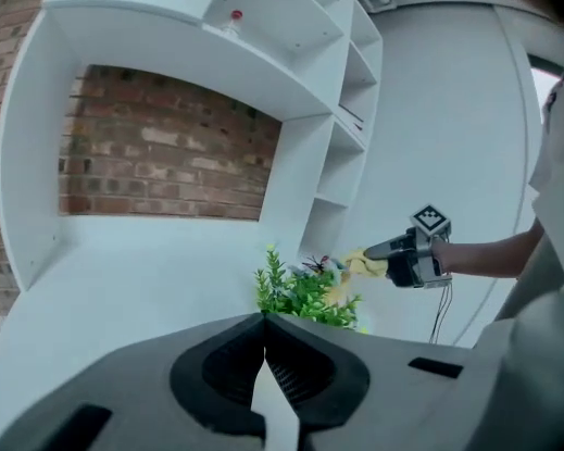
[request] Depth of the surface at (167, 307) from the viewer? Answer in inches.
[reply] Roughly 9.7in.
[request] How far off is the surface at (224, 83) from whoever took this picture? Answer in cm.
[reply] Roughly 36.6cm.
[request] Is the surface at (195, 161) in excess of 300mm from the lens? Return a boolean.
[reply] True
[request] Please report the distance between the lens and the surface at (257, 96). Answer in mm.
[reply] Depth: 429mm.
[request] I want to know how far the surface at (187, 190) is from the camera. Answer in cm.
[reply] Close to 53.2cm.
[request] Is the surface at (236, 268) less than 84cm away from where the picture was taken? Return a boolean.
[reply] True
